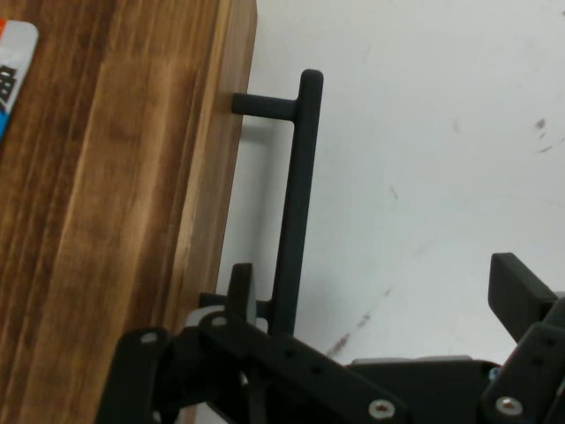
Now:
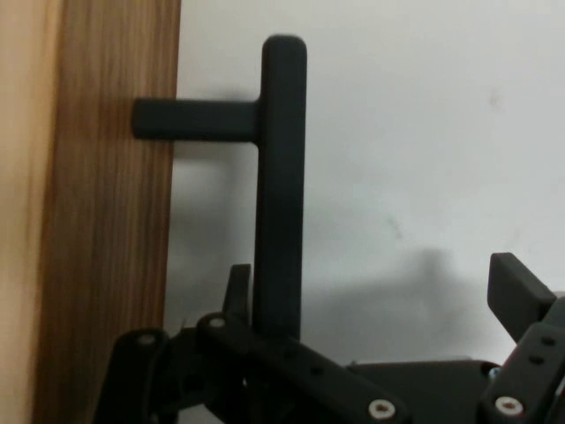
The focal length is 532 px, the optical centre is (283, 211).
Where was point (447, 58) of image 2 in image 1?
[437, 102]
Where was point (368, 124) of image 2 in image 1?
[390, 133]
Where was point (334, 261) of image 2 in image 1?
[364, 206]
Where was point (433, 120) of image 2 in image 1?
[427, 134]
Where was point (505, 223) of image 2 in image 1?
[463, 194]
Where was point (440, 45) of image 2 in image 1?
[434, 94]
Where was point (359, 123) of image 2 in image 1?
[385, 132]
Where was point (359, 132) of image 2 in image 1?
[385, 136]
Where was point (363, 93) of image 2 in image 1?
[388, 115]
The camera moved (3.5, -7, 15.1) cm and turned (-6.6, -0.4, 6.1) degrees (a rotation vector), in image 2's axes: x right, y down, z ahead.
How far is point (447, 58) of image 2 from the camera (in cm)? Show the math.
In image 1: (437, 102)
Lens distortion: small
With the camera's turn undone = (437, 102) rotated by (6.6, 0.4, -6.1) degrees = (430, 19)
Disparity in y = 19 − 58 = -39 px
Pixels from centre = 19 − 211 = -192 px
Depth = (focal length × move down − pixels from centre × move ahead) ÷ disparity = (532 × (-7) − (-192) × 15.1) ÷ (-39) = (-3724 − (-2899.2)) ÷ (-39) = -824.8 ÷ (-39) = 21.1 cm
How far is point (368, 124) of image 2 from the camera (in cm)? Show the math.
In image 1: (390, 133)
Lens distortion: small
With the camera's turn undone = (390, 133) rotated by (6.6, 0.4, -6.1) degrees = (384, 57)
Disparity in y = 57 − 124 = -67 px
Pixels from centre = 57 − 211 = -154 px
Depth = (focal length × move down − pixels from centre × move ahead) ÷ disparity = (532 × (-7) − (-154) × 15.1) ÷ (-67) = (-3724 − (-2325.4)) ÷ (-67) = -1398.6 ÷ (-67) = 20.9 cm
